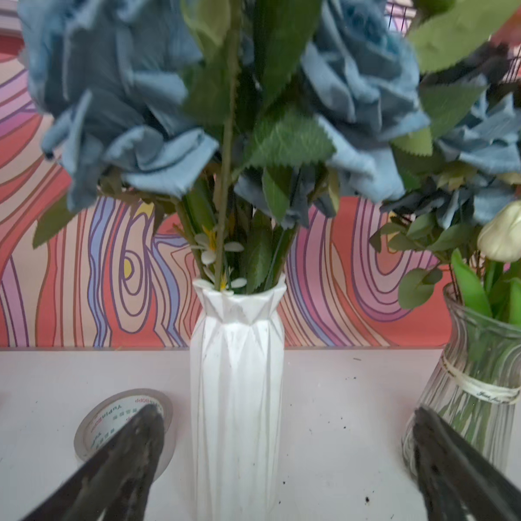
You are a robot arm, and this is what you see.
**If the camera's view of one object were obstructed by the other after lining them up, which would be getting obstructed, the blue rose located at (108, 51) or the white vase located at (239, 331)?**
the white vase

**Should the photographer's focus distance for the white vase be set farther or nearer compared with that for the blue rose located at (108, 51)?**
farther

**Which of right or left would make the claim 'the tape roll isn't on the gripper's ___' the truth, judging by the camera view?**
right

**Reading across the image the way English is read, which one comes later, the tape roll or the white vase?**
the white vase

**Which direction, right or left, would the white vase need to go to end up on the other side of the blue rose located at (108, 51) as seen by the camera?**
left

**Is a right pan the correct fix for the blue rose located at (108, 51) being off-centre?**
no

